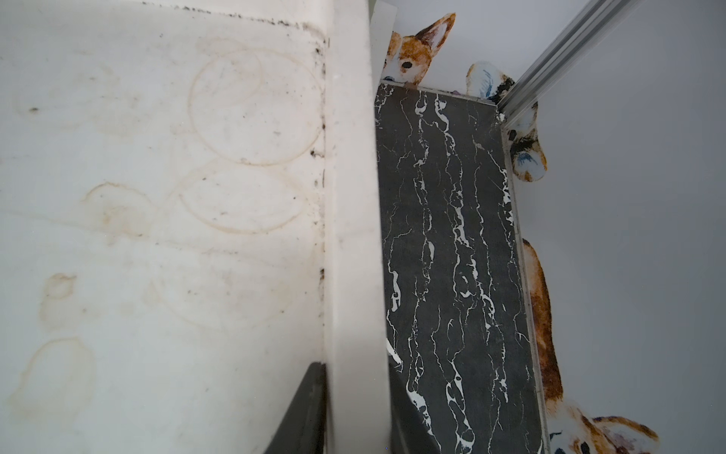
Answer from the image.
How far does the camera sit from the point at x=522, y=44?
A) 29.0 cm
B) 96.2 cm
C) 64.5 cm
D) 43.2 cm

D) 43.2 cm

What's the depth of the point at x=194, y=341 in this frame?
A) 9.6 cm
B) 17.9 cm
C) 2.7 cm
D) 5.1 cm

A) 9.6 cm

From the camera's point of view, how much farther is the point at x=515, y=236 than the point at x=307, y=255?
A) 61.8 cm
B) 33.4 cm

B) 33.4 cm

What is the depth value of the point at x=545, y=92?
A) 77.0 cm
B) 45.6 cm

B) 45.6 cm

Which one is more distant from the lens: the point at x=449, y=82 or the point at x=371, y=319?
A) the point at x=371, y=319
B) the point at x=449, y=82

B) the point at x=449, y=82

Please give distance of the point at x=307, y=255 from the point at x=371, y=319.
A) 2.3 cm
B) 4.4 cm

B) 4.4 cm

